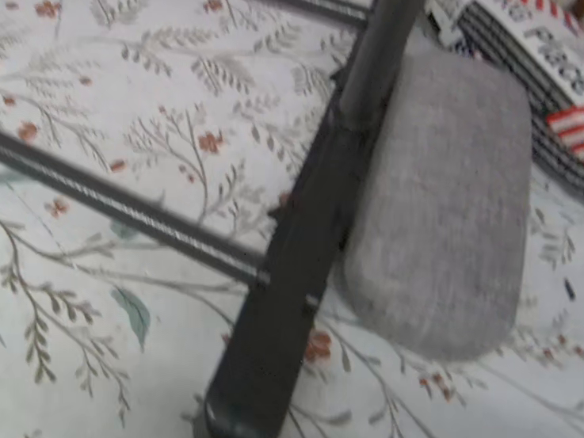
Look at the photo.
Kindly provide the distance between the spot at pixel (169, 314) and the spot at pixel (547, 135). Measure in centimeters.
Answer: 20.7 centimeters
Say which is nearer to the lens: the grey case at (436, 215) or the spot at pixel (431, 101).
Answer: the grey case at (436, 215)
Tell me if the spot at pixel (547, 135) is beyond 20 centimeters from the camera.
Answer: yep
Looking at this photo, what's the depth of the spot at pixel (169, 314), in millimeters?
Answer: 222 millimeters
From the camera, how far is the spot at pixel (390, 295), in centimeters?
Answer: 22.2 centimeters
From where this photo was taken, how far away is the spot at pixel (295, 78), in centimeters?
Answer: 32.4 centimeters
